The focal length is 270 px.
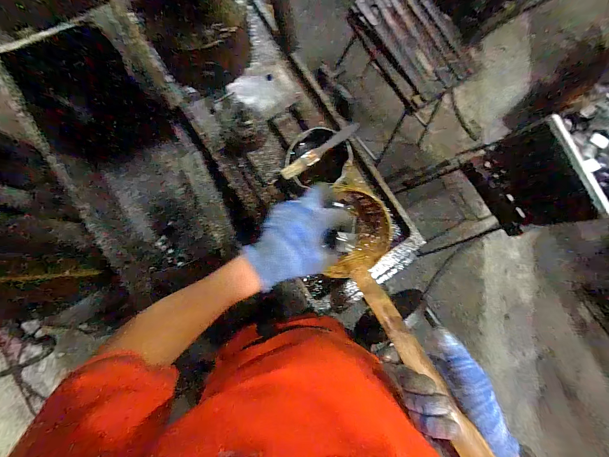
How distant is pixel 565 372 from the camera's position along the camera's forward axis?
1268mm

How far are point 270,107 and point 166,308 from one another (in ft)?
1.218

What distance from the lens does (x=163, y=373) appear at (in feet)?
0.861

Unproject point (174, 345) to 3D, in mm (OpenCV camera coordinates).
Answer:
(-137, 123, 283)

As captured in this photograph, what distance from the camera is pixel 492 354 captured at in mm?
1344

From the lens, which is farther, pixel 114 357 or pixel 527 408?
pixel 527 408

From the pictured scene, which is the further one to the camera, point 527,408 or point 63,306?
point 527,408

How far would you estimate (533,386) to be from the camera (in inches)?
51.54

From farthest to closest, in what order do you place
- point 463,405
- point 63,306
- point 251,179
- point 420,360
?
point 251,179
point 63,306
point 420,360
point 463,405

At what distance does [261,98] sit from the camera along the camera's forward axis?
0.483 metres

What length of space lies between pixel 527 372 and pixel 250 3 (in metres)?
1.828

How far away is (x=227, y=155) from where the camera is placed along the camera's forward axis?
480 mm

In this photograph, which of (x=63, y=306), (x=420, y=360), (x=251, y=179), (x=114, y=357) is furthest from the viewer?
(x=251, y=179)

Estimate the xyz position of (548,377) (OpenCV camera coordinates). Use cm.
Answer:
(116.2, 71.0, 128.7)

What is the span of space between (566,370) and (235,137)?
1.757 metres

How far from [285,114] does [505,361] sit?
5.200 ft

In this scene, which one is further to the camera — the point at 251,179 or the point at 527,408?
the point at 527,408

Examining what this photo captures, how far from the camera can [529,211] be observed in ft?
2.274

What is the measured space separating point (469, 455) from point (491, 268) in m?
1.363

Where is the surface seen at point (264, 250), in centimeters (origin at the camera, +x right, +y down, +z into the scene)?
(-4.4, 2.4, 29.4)

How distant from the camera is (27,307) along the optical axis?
31.0 centimetres

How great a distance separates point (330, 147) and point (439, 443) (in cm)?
39.2

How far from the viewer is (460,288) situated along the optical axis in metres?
1.327
